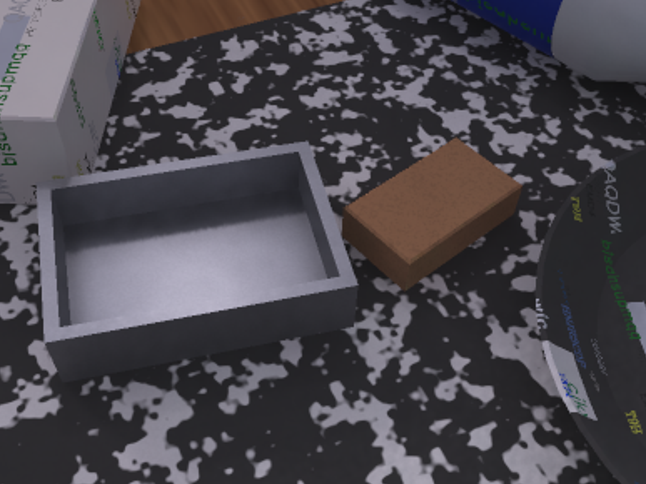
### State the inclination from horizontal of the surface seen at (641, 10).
61°

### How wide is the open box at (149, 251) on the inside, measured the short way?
0.05 metres

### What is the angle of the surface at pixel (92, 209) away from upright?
0°

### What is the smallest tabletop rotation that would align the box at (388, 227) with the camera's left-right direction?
41°

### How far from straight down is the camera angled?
41°

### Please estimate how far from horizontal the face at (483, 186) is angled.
0°

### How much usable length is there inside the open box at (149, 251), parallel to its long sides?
0.08 metres

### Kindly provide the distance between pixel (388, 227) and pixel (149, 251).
0.07 metres

